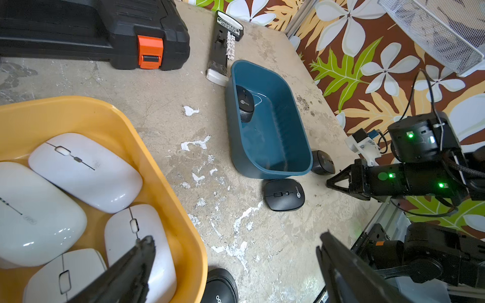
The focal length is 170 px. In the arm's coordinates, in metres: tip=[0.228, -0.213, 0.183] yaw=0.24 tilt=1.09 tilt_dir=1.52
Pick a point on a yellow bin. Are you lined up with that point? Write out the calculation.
Yellow bin: pixel (54, 118)
Spot straight below the gripper: (182, 252)
Error right in the image ~ -0.162 m
Error up in the image ~ 0.117 m
Image right, in the arm's axes = (cos(yaw), sin(yaw)) = (cos(0.24), sin(0.24)) = (0.971, 0.238)
Image up, in the arm's axes = (-sin(yaw), cos(yaw)) = (-0.238, 0.971)
Move = error right * image right + error up * image up = -0.162 * (0.971, 0.238) + 0.117 * (-0.238, 0.971) = (-0.185, 0.075) m
New position = tip + move = (0.228, -0.213) + (-0.185, 0.075) = (0.043, -0.138) m
Length of the move = sqrt((-0.185)**2 + 0.075**2) = 0.200 m
Lined up (within 0.02 m)? 0.200 >= 0.02, so no
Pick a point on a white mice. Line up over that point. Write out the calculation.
White mice: pixel (69, 160)
Spot straight below the gripper: (182, 252)
Error right in the image ~ -0.137 m
Error up in the image ~ 0.081 m
Image right, in the arm's axes = (cos(yaw), sin(yaw)) = (cos(0.24), sin(0.24)) = (0.971, 0.238)
Image up, in the arm's axes = (-sin(yaw), cos(yaw)) = (-0.238, 0.971)
Move = error right * image right + error up * image up = -0.137 * (0.971, 0.238) + 0.081 * (-0.238, 0.971) = (-0.152, 0.046) m
New position = tip + move = (0.228, -0.213) + (-0.152, 0.046) = (0.076, -0.167) m
Length of the move = sqrt((-0.152)**2 + 0.046**2) = 0.159 m
Lined up to begin with (within 0.02 m)? 0.159 >= 0.02, so no
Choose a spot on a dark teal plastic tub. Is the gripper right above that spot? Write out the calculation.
Dark teal plastic tub: pixel (270, 147)
Spot straight below the gripper: (182, 252)
Error right in the image ~ 0.169 m
Error up in the image ~ 0.199 m
Image right, in the arm's axes = (cos(yaw), sin(yaw)) = (cos(0.24), sin(0.24)) = (0.971, 0.238)
Image up, in the arm's axes = (-sin(yaw), cos(yaw)) = (-0.238, 0.971)
Move = error right * image right + error up * image up = 0.169 * (0.971, 0.238) + 0.199 * (-0.238, 0.971) = (0.117, 0.233) m
New position = tip + move = (0.228, -0.213) + (0.117, 0.233) = (0.345, 0.020) m
Length of the move = sqrt(0.117**2 + 0.233**2) = 0.261 m
Lined up (within 0.02 m)? 0.261 >= 0.02, so no
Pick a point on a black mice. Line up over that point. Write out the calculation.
Black mice: pixel (283, 194)
Spot straight below the gripper: (182, 252)
Error right in the image ~ 0.173 m
Error up in the image ~ 0.092 m
Image right, in the arm's axes = (cos(yaw), sin(yaw)) = (cos(0.24), sin(0.24)) = (0.971, 0.238)
Image up, in the arm's axes = (-sin(yaw), cos(yaw)) = (-0.238, 0.971)
Move = error right * image right + error up * image up = 0.173 * (0.971, 0.238) + 0.092 * (-0.238, 0.971) = (0.146, 0.131) m
New position = tip + move = (0.228, -0.213) + (0.146, 0.131) = (0.374, -0.082) m
Length of the move = sqrt(0.146**2 + 0.131**2) = 0.196 m
Lined up to begin with (within 0.02 m)? 0.196 >= 0.02, so no
